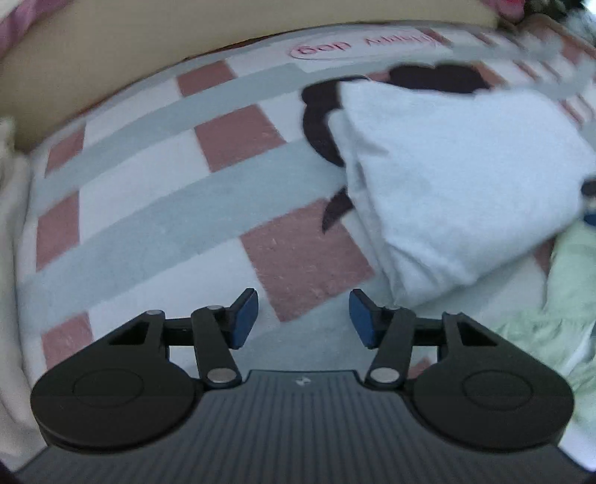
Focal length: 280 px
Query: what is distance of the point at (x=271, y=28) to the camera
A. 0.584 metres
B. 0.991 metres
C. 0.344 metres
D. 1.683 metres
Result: C
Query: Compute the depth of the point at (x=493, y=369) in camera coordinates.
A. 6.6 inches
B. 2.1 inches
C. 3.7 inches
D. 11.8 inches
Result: B
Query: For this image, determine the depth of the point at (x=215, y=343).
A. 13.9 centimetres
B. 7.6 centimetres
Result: B
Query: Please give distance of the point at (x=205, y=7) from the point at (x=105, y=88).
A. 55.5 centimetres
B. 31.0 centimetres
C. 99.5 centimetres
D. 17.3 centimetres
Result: D
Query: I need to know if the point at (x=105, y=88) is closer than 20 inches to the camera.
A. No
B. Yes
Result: B
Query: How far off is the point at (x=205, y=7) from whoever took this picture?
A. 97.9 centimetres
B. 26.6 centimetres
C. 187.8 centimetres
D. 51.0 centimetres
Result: B
